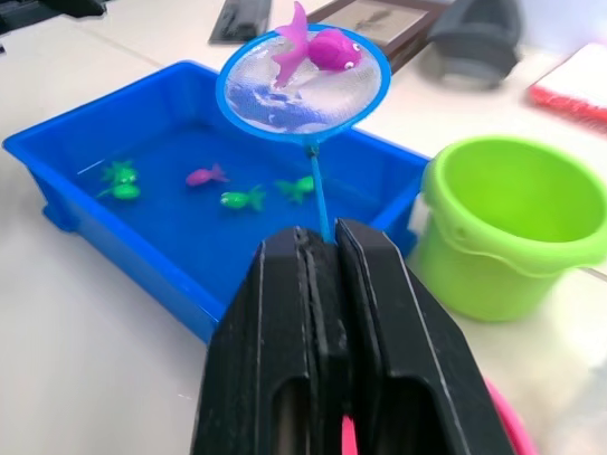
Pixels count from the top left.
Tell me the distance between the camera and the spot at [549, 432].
24.3 centimetres.
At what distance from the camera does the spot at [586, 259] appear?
22.5 centimetres.
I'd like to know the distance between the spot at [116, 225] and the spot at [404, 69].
44.0 centimetres.
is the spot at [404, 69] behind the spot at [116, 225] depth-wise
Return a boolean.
True
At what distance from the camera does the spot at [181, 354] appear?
28.3 centimetres.
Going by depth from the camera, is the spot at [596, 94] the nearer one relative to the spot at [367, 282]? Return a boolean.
False
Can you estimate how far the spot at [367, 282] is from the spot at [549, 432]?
24.0 centimetres.
